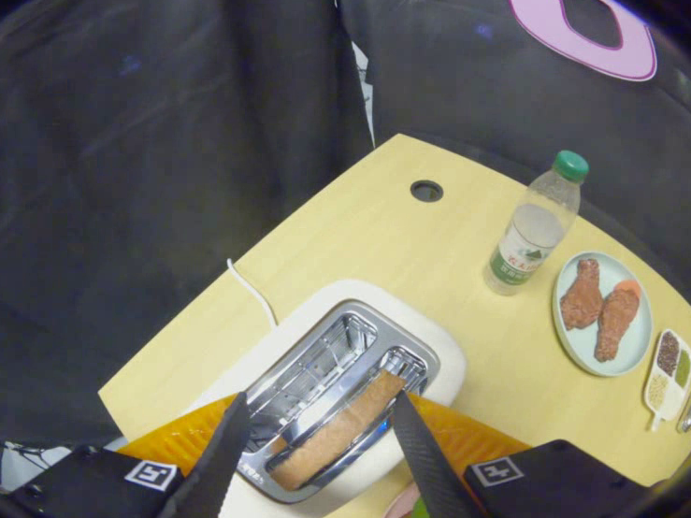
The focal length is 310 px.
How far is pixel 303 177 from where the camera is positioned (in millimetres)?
682

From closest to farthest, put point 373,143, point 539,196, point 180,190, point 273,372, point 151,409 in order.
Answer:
point 273,372 < point 539,196 < point 151,409 < point 180,190 < point 373,143

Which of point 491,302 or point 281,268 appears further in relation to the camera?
point 281,268

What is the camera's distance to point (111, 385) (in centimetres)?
31.4

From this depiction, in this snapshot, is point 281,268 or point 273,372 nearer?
point 273,372

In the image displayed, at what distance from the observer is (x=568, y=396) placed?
0.272m

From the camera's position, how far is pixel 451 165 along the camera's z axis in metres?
0.542

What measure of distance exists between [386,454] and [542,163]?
0.619 metres

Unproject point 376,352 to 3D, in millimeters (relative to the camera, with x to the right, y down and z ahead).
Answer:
(20, 67, 181)

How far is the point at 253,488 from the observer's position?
12.3cm

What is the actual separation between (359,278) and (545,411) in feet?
1.057

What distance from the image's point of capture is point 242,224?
620 millimetres

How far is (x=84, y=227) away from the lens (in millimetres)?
369

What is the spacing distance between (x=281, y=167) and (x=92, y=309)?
525mm

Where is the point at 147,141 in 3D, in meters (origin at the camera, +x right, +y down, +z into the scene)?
(-0.311, -0.222, 0.380)

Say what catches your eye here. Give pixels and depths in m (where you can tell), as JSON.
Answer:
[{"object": "pale blue plate", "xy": [585, 347], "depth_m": 0.300}, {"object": "toaster", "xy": [336, 388]}, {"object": "pale wooden table", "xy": [397, 238], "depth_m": 0.444}, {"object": "clear plastic bottle", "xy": [536, 227]}, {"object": "thin white cord", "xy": [251, 289]}]

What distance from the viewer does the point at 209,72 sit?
0.377 m

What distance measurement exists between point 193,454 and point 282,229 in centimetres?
42.7
